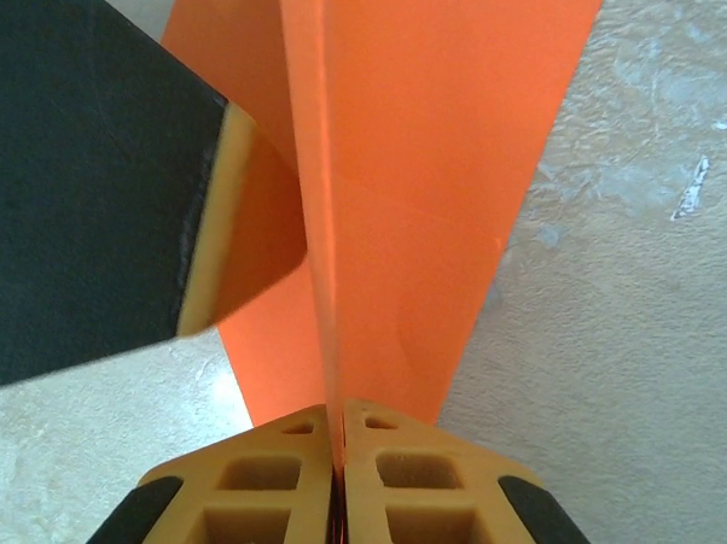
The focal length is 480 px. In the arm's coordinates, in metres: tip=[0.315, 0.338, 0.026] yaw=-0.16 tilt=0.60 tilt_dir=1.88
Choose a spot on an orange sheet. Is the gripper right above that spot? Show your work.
Orange sheet: pixel (430, 72)
Spot straight below the gripper: (357, 407)
Error right in the image ~ 0.018 m
Error up in the image ~ 0.069 m
Image right, in the arm's axes = (cos(yaw), sin(yaw)) = (cos(-0.16), sin(-0.16)) = (0.987, -0.159)
Image up, in the arm's axes = (-sin(yaw), cos(yaw)) = (0.159, 0.987)
Move = error right * image right + error up * image up = 0.018 * (0.987, -0.159) + 0.069 * (0.159, 0.987) = (0.029, 0.065) m
New position = tip + move = (0.315, 0.338) + (0.029, 0.065) = (0.344, 0.403) m
Length of the move = sqrt(0.029**2 + 0.065**2) = 0.071 m
Lined up (within 0.02 m)? 0.071 >= 0.02, so no
